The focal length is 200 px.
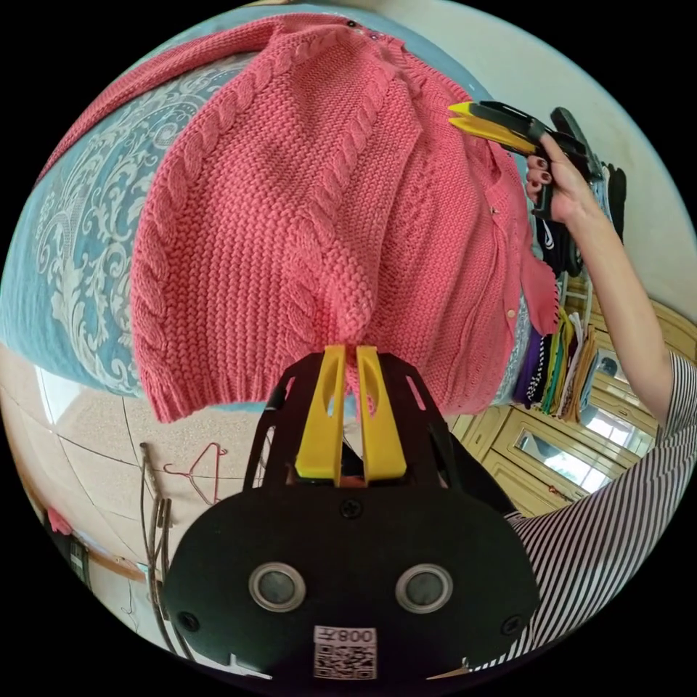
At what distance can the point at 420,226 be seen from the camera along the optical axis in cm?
18.4

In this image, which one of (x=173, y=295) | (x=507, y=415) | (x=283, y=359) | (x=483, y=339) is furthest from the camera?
(x=507, y=415)

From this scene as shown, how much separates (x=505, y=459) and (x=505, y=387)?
1.078 metres

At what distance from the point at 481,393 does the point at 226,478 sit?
100.8cm

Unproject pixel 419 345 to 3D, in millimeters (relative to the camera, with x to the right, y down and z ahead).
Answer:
(76, -11, 225)

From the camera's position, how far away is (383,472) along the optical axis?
0.062 meters

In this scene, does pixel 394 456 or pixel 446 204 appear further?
pixel 446 204

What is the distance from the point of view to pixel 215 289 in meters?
0.119

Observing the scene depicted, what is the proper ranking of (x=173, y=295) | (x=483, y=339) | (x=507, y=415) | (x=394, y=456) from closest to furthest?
(x=394, y=456), (x=173, y=295), (x=483, y=339), (x=507, y=415)

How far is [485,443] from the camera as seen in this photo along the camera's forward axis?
123.2cm

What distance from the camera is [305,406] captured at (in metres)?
0.083

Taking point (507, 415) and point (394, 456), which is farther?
point (507, 415)

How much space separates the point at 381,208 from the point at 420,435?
179 millimetres

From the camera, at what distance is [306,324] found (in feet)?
0.511

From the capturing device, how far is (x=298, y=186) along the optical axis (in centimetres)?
12.2

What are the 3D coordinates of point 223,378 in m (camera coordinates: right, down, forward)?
(-0.096, 0.018, 0.136)

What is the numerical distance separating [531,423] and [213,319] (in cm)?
170.6

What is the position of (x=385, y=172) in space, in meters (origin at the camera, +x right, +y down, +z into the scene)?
(0.032, -0.171, 0.145)

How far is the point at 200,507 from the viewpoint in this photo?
689 mm

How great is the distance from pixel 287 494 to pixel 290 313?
0.125 metres

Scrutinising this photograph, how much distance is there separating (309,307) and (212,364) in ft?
0.281

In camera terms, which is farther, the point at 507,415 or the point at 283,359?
the point at 507,415

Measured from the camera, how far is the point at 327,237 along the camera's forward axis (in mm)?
128
